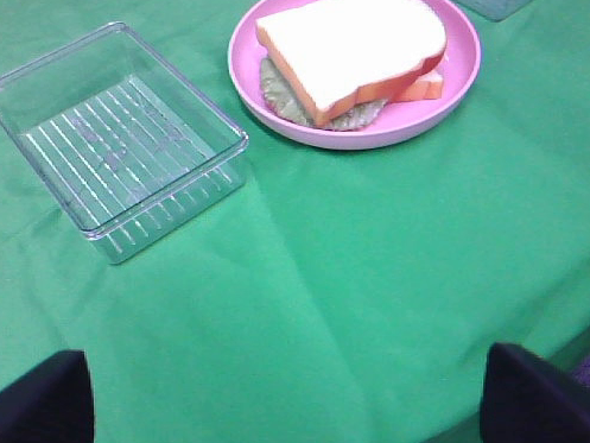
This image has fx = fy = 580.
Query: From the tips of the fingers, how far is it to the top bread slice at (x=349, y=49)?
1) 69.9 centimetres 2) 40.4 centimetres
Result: 2) 40.4 centimetres
